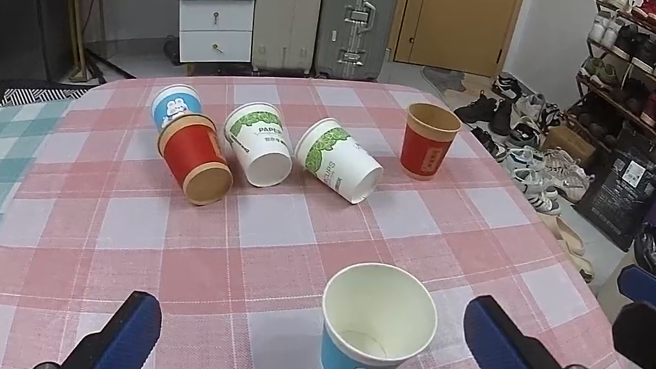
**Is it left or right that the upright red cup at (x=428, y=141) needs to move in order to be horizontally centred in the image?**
left

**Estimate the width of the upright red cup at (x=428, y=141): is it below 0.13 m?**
Yes.

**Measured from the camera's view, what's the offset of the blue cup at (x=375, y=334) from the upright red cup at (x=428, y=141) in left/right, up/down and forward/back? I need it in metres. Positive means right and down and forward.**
-0.090, 0.179, -0.145

